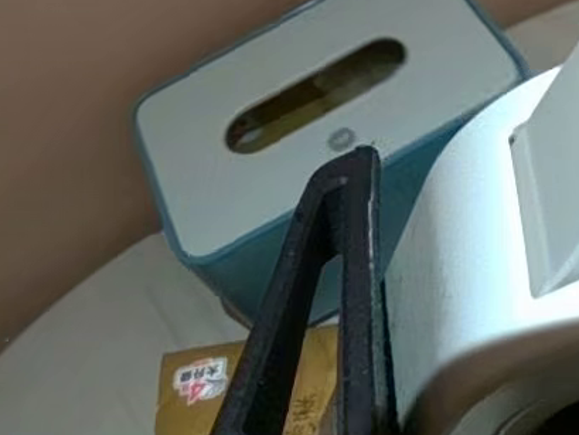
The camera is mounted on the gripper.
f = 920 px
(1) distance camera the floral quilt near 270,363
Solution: There isn't a floral quilt in this view.
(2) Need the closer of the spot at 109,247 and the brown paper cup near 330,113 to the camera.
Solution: I'd need a view that shows the brown paper cup, and this one doesn't.
